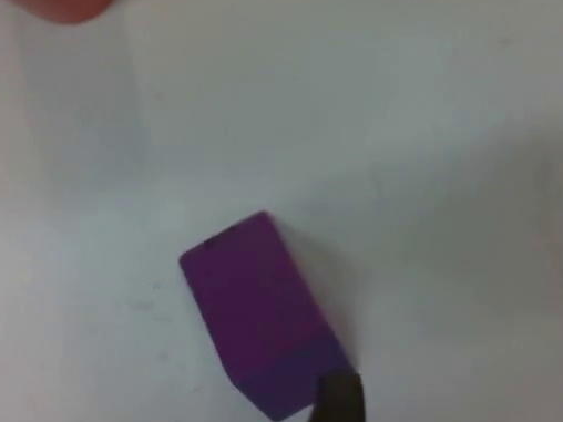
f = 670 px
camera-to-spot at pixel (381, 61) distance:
19 cm
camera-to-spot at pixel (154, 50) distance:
18 cm
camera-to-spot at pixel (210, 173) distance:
19 cm
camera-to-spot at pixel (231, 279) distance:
18 cm
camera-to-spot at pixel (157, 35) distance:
18 cm
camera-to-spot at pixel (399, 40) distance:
19 cm
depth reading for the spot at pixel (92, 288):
19 cm
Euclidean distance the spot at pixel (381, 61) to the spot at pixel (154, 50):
6 cm
